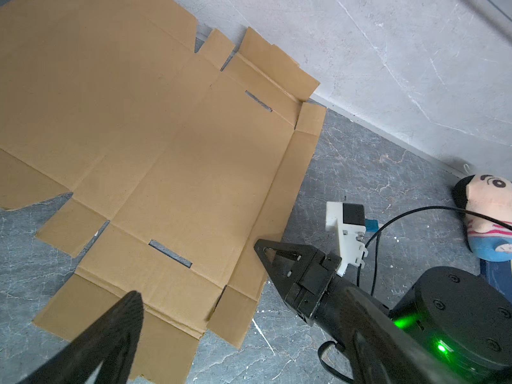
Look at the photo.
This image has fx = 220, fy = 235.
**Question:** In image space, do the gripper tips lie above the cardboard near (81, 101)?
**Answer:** No.

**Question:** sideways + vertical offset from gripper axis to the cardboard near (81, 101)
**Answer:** Left by 204 mm and up by 50 mm.

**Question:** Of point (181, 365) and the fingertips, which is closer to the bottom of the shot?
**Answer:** Point (181, 365).

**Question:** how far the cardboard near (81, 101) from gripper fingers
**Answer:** Approx. 314 mm.

